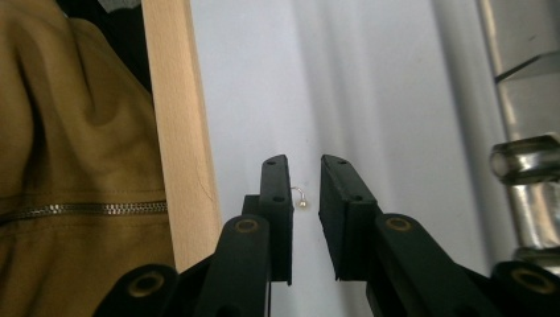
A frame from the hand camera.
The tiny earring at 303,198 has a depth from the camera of 15.3 centimetres.
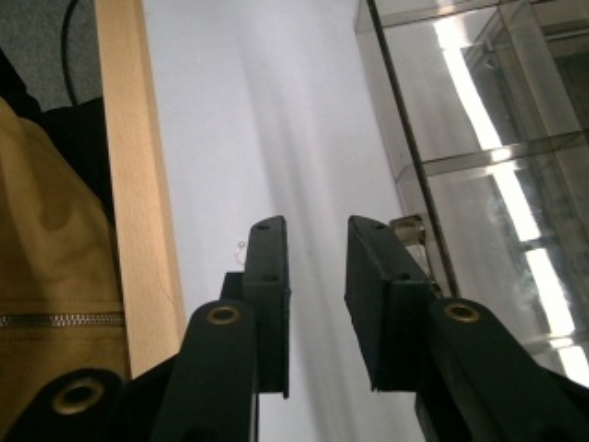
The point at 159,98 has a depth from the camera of 24.1 centimetres.
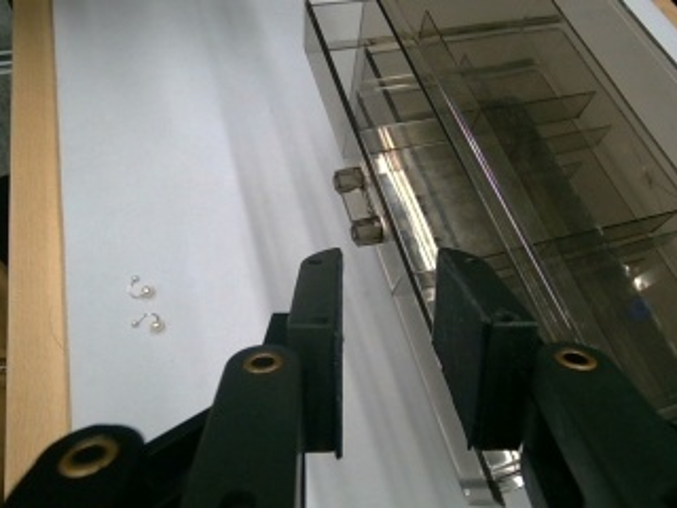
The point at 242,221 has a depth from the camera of 28.0 centimetres.
